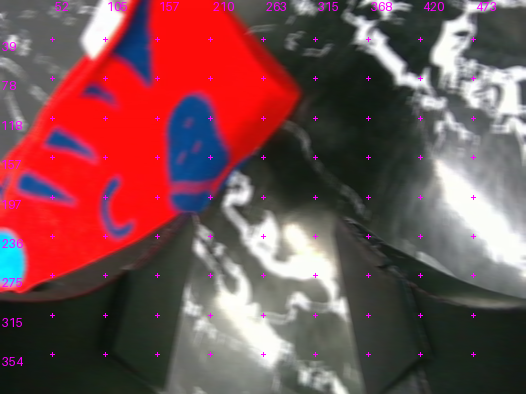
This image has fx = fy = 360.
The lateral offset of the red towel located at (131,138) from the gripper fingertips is 8.5 cm left.
